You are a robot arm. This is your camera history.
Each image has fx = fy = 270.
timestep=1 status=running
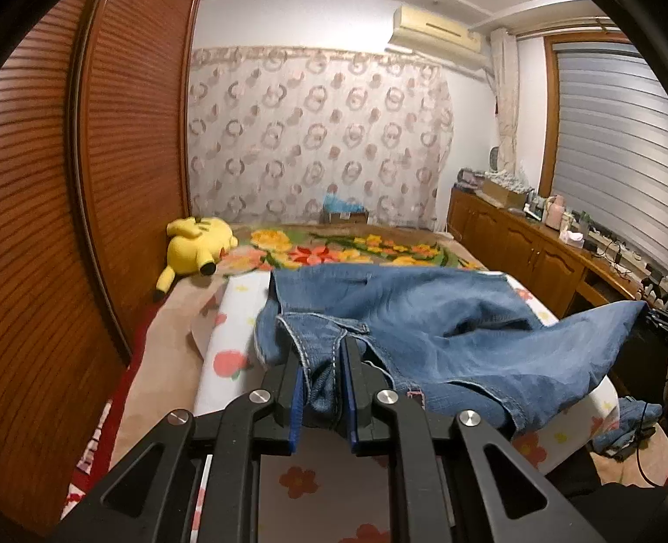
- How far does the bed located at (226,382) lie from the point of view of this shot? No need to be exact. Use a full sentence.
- The camera's distance to the bed located at (226,382) comes out to 27 centimeters.
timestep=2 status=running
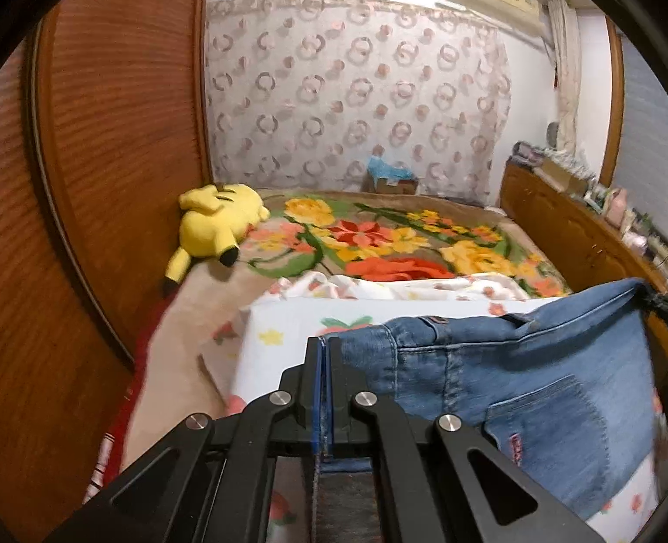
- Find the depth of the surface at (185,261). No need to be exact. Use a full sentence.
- The estimated depth of the surface at (185,261) from the camera is 71 centimeters.
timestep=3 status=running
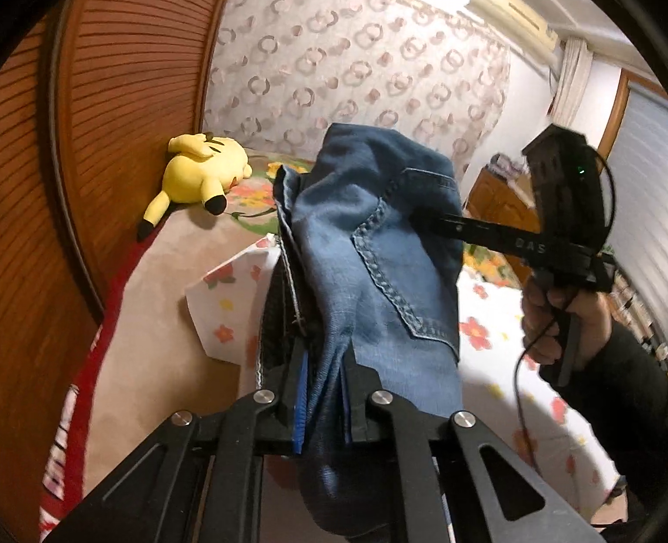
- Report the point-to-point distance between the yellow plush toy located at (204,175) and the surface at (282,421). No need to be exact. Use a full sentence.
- The direct distance between the yellow plush toy located at (204,175) and the surface at (282,421) works out to 72 centimeters.
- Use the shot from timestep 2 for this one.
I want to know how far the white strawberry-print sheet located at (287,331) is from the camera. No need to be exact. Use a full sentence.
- The z-distance from the camera to the white strawberry-print sheet located at (287,331) is 27 centimeters.
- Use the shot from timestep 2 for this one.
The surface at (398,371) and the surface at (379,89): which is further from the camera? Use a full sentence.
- Given the surface at (398,371) and the surface at (379,89), the farther one from the lens is the surface at (379,89).
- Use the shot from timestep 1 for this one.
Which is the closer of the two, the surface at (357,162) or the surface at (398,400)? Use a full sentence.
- Comparing the surface at (357,162) and the surface at (398,400), the smaller distance from the camera belongs to the surface at (398,400).
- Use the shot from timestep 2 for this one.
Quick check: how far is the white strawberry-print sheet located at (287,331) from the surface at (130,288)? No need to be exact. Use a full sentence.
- The real-world distance between the white strawberry-print sheet located at (287,331) and the surface at (130,288) is approximately 50 centimeters.
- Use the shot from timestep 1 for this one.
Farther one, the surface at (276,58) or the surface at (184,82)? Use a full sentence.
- In terms of distance to the camera, between the surface at (276,58) and the surface at (184,82) the larger belongs to the surface at (276,58).
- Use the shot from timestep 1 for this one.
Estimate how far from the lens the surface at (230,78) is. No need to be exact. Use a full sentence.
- Along the camera's viewing axis, the surface at (230,78) is 152 centimeters out.
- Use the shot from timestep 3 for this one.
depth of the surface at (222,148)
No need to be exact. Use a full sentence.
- The image puts the surface at (222,148) at a depth of 79 centimeters.
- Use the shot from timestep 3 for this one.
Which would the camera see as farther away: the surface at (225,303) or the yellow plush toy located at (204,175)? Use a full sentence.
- In terms of distance to the camera, between the surface at (225,303) and the yellow plush toy located at (204,175) the larger belongs to the yellow plush toy located at (204,175).
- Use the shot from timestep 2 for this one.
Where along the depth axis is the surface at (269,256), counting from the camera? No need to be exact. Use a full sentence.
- The camera is separated from the surface at (269,256) by 77 centimeters.
